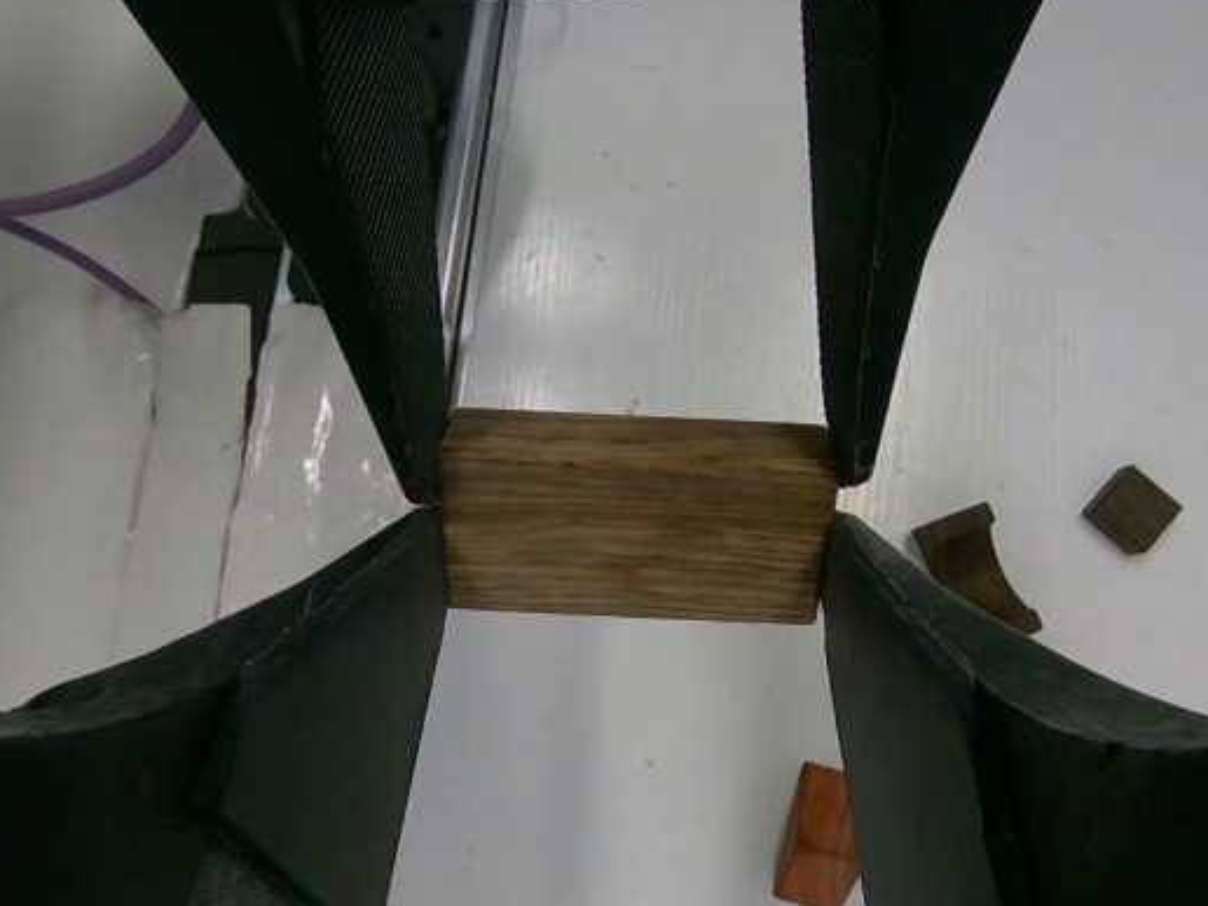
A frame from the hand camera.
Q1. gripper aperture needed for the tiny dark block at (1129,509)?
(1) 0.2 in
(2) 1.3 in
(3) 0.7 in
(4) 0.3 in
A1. 2

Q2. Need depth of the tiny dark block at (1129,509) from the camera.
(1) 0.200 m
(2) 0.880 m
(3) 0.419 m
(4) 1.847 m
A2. 3

